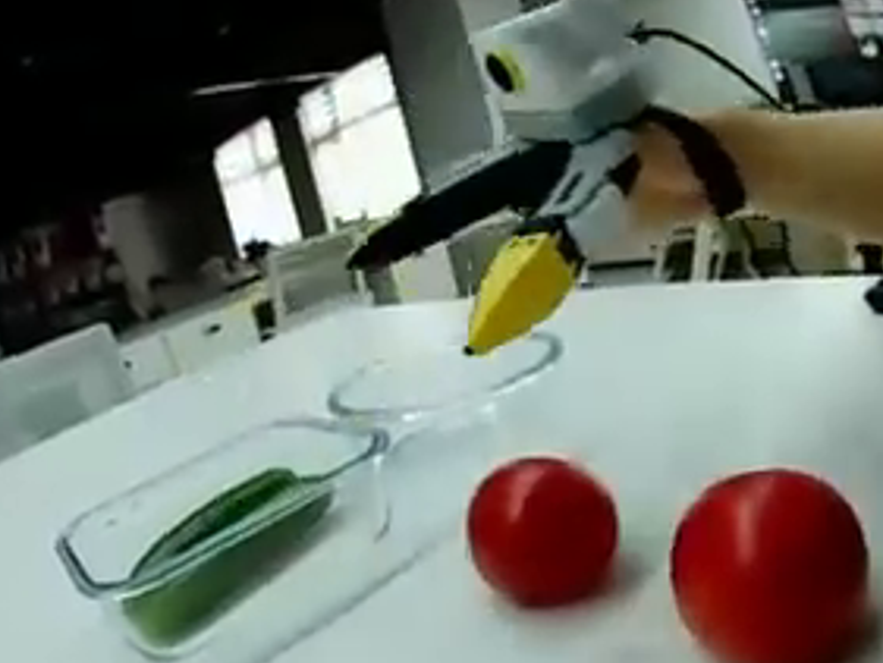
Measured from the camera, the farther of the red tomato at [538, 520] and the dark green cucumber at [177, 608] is the dark green cucumber.
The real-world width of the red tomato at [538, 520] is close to 64 mm.
